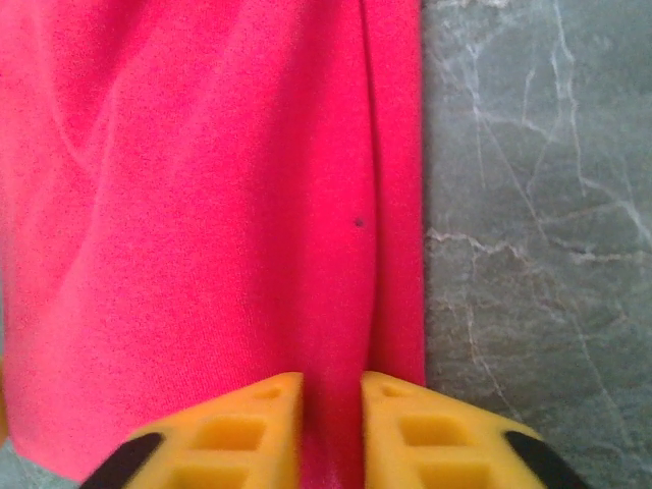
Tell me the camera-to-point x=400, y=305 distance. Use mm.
approximately 88 millimetres
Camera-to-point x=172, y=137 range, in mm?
approximately 104 millimetres
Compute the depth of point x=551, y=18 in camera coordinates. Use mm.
approximately 76 millimetres
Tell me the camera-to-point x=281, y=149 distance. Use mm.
approximately 91 millimetres
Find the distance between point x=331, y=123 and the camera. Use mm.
approximately 90 millimetres
